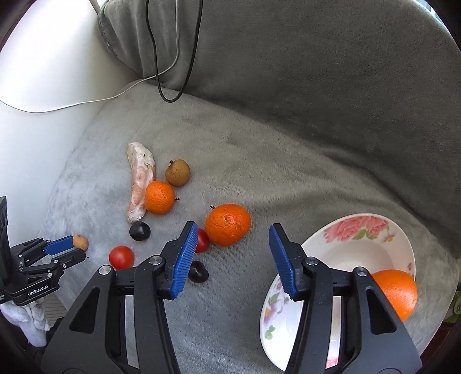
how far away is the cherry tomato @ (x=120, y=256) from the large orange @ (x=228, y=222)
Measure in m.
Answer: around 0.132 meters
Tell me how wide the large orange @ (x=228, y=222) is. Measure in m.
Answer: around 0.040 meters
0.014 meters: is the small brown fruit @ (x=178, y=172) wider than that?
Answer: yep
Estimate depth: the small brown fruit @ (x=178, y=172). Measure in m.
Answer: around 0.180 meters
